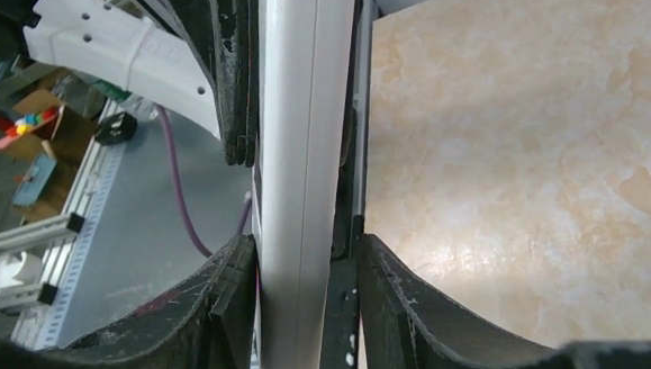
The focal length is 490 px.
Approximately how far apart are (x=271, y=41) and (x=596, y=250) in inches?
14.47

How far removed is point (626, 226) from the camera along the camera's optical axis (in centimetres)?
37.3

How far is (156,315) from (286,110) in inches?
1.83

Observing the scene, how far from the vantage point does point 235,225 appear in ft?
1.987

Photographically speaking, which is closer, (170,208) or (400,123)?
(400,123)

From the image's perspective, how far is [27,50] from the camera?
39.0cm

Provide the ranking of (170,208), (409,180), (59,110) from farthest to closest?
1. (59,110)
2. (170,208)
3. (409,180)

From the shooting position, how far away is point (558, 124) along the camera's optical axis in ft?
1.461

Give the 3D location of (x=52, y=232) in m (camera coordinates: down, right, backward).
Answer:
(0.078, -0.449, -0.789)

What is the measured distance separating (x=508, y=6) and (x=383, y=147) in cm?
21.5

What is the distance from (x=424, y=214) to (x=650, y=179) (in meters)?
0.186

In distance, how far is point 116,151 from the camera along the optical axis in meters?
0.860

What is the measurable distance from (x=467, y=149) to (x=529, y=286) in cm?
15.1

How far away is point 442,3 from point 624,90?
0.258 meters

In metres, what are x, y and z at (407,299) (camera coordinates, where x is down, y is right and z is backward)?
(0.022, 0.016, -0.094)

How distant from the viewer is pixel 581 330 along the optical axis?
355mm

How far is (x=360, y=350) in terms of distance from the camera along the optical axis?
436 millimetres

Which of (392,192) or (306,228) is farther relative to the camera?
(392,192)

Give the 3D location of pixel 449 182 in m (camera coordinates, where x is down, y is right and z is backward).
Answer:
(-0.002, 0.121, -0.476)

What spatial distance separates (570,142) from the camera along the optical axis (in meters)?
0.430

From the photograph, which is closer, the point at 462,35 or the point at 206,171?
the point at 462,35

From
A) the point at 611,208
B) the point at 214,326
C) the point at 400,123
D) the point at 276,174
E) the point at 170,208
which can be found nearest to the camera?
the point at 214,326

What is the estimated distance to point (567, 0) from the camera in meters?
0.507
